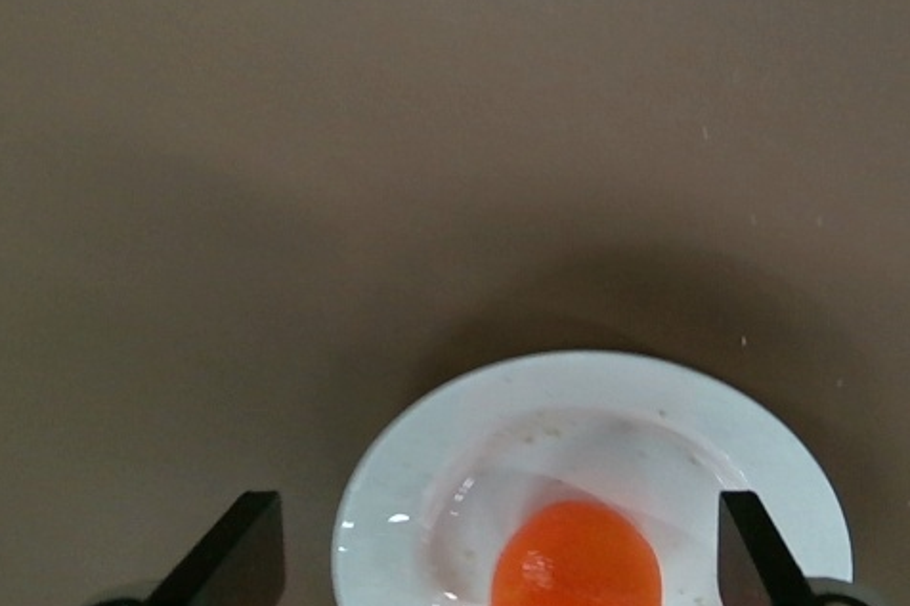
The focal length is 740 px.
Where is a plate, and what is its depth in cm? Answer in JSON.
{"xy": [411, 471], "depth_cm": 32.2}
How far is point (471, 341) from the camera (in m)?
0.326
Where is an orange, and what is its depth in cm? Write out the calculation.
Position in the image: (576, 589)
Endpoints: (492, 588), (662, 588)
Size in pixels = 662 - 492 = 170 px
Actual size ≈ 7.3 cm
Distance from the camera = focal length * actual size / size in pixels = 740 * 7.3 / 170 = 31.8 cm
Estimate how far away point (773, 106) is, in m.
0.292
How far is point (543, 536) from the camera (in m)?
0.321
